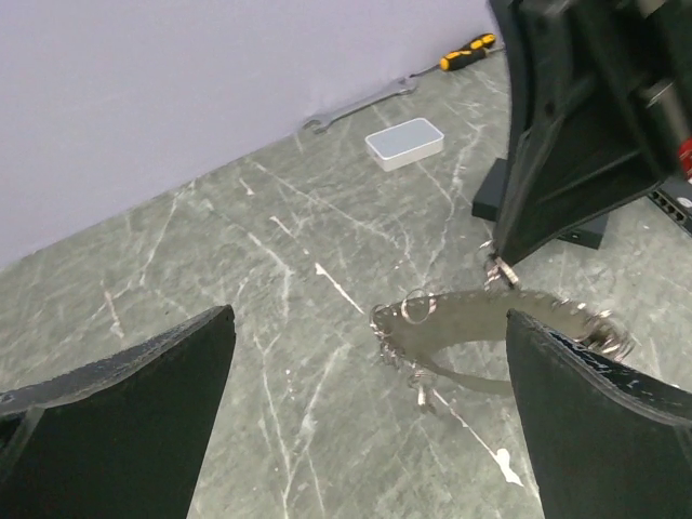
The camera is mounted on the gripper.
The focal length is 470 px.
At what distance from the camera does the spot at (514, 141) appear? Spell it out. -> Two hundred four millimetres.
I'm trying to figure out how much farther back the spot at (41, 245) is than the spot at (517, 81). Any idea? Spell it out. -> Four hundred eighty-two millimetres.
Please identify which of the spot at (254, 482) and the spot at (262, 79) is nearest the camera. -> The spot at (254, 482).
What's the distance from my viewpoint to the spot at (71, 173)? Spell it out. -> Six hundred forty-one millimetres.
